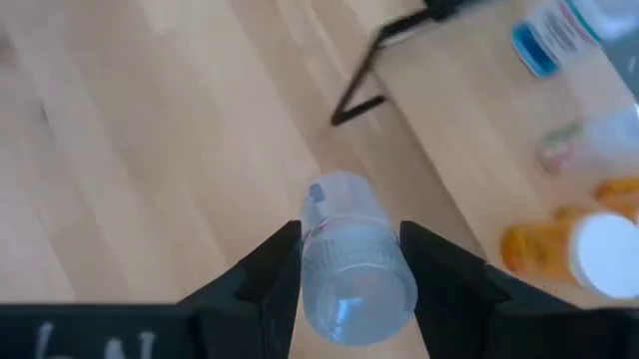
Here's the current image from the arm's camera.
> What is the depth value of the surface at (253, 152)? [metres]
0.370 m
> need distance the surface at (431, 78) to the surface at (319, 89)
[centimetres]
17.0 cm
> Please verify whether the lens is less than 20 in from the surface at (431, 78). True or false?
True
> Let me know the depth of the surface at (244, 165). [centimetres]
36.6 cm
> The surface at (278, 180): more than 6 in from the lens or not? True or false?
True
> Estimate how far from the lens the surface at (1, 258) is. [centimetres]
31.6 cm
